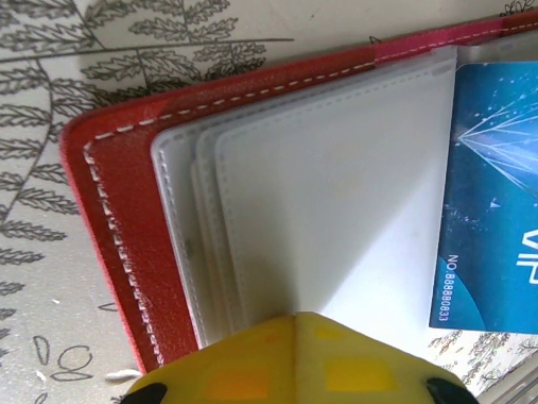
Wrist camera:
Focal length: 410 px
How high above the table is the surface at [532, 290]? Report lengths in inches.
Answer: 1.2 in
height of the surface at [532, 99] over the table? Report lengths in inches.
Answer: 0.8 in
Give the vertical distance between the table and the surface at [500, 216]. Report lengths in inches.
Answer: 0.8 in
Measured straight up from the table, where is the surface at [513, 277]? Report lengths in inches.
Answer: 1.0 in
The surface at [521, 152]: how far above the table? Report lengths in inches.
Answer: 0.8 in
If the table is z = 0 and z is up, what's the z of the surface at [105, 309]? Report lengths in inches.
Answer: 0.0 in
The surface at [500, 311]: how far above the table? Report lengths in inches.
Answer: 1.0 in
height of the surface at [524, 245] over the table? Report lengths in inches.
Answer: 1.0 in
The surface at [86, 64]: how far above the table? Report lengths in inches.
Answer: 0.0 in
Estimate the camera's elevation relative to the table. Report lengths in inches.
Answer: 2.6 in
